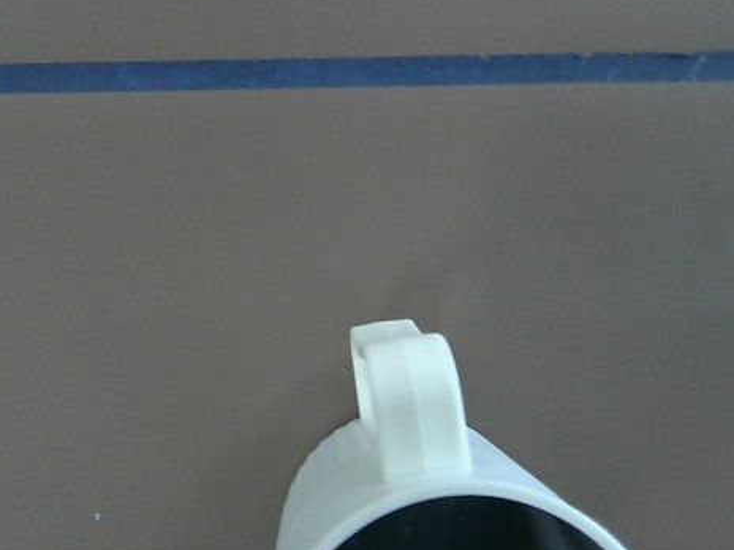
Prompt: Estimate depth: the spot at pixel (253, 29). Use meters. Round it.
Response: 0.24 meters

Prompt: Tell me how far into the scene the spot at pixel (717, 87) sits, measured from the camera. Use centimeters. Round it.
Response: 25 centimeters

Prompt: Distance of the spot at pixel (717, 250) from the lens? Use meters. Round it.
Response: 0.25 meters

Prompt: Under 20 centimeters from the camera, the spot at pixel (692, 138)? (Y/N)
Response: N

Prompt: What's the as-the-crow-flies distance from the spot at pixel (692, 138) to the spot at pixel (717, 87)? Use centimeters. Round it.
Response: 2 centimeters

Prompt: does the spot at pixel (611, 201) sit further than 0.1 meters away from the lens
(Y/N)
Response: Y

